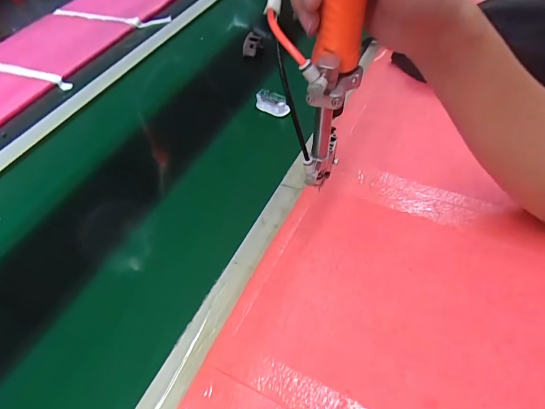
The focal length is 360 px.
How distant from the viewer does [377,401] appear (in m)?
0.299

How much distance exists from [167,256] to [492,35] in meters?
0.799

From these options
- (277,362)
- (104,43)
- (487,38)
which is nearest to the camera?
(487,38)

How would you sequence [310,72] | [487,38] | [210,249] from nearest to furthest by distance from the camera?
[310,72] → [487,38] → [210,249]

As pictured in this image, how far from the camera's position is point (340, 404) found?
299 millimetres

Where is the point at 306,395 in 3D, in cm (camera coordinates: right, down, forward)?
(2.9, 16.0, 30.5)

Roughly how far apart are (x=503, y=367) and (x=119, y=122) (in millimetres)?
870

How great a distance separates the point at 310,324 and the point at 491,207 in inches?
9.55

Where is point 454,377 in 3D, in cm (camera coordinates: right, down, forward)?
(15.2, 14.5, 30.3)

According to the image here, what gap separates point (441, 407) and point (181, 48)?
999mm

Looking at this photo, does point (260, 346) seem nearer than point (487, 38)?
No

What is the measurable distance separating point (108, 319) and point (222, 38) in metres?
0.797

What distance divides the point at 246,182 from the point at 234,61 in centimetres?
43.0

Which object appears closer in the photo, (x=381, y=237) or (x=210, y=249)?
(x=381, y=237)

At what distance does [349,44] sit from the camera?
0.801ft

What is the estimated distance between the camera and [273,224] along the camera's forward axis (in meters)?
0.431

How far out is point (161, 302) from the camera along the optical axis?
0.888 metres

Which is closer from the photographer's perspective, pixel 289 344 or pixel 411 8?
pixel 411 8

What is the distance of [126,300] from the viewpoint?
85.9 centimetres

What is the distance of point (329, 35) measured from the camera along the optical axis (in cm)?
23.9

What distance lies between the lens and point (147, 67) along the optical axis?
91.8 centimetres

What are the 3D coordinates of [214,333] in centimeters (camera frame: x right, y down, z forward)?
(-5.6, 12.5, 35.2)

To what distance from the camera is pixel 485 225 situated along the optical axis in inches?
15.27
